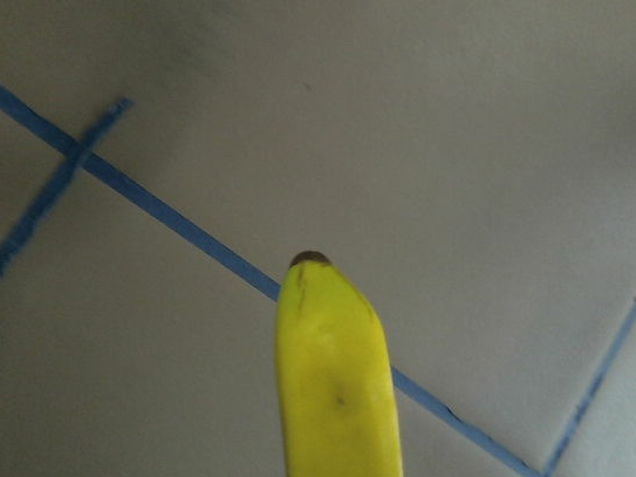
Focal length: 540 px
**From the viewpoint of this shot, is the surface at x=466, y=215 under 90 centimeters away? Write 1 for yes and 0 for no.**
1

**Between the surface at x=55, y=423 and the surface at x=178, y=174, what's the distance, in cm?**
Approximately 15.2 centimeters

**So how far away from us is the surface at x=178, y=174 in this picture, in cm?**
Approximately 30.3 centimeters

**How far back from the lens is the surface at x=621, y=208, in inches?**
Approximately 17.0 inches

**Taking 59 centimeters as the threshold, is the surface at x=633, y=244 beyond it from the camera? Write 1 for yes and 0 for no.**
0

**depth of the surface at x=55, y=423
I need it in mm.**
Approximately 296 millimeters

